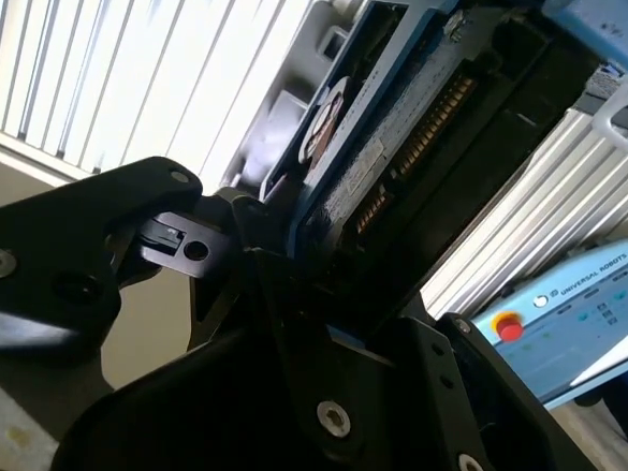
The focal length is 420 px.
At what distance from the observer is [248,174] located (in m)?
0.458

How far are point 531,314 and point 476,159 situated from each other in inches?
19.99

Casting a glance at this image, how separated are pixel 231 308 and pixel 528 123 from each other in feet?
0.231

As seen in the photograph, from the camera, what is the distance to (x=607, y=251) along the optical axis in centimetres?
48.9

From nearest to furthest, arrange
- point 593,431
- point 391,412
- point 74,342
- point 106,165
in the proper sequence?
point 74,342 → point 391,412 → point 106,165 → point 593,431

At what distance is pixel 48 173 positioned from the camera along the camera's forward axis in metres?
0.463

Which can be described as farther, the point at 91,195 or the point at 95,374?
the point at 91,195

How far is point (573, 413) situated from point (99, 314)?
1263mm

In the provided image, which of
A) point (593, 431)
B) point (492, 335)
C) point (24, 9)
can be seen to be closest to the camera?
point (24, 9)

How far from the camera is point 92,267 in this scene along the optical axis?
69mm

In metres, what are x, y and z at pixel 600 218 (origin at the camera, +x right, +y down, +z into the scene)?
(0.340, -0.020, 0.503)

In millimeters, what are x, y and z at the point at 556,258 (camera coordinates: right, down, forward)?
(303, 28, 530)

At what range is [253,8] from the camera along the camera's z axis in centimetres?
38.7

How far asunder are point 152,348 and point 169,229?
1.692m

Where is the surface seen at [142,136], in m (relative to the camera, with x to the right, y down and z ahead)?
(-0.182, -0.105, 0.445)

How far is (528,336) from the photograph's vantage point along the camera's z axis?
0.547m

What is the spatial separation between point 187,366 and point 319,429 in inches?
0.95

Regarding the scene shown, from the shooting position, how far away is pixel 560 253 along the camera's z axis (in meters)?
0.528

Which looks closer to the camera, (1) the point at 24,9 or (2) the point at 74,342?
(2) the point at 74,342

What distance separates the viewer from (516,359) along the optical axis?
1.855ft

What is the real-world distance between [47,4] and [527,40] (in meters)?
0.451

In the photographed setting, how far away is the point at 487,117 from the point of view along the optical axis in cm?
8.3

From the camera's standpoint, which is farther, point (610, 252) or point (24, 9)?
point (610, 252)
